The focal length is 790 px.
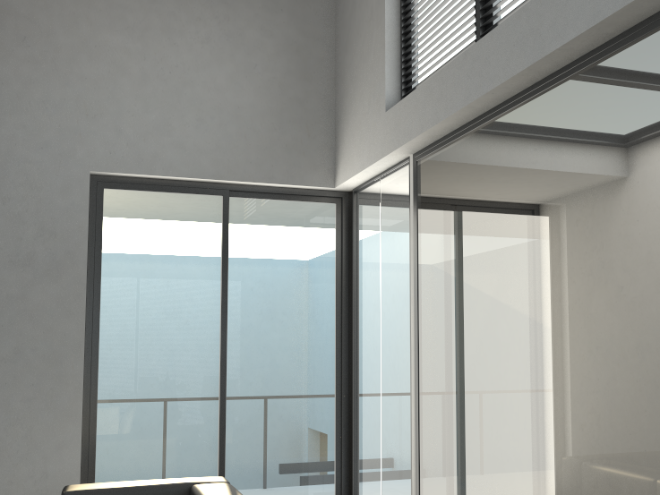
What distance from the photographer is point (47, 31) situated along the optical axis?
5.89m

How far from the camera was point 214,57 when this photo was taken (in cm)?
623

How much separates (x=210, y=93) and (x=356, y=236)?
5.18 feet

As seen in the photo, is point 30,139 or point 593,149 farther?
point 30,139

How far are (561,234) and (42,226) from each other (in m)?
3.76

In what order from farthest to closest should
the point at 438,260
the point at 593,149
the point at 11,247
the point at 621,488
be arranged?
the point at 11,247 → the point at 438,260 → the point at 593,149 → the point at 621,488

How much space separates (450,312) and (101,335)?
2670mm

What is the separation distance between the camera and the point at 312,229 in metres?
6.43

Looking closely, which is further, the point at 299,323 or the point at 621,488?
the point at 299,323

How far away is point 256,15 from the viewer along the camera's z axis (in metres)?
6.37

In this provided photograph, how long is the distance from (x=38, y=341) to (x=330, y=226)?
7.69ft

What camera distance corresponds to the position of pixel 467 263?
4429 millimetres

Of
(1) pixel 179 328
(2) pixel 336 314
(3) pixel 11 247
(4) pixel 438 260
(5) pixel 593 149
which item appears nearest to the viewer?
(5) pixel 593 149

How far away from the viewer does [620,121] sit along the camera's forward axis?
3.18 meters

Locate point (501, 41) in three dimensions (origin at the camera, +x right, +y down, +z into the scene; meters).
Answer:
(0.83, -1.00, 3.84)

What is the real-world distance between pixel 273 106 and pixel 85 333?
224 centimetres

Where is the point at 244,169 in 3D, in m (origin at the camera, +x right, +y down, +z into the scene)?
(-0.65, -0.60, 6.19)

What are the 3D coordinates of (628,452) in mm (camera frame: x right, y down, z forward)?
(1165, 801, 3026)

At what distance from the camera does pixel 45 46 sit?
231 inches

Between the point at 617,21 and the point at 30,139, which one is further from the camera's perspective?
the point at 30,139

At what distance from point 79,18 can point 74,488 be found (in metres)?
3.40

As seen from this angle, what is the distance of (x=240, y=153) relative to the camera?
620cm

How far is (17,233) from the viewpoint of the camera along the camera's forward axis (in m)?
5.66
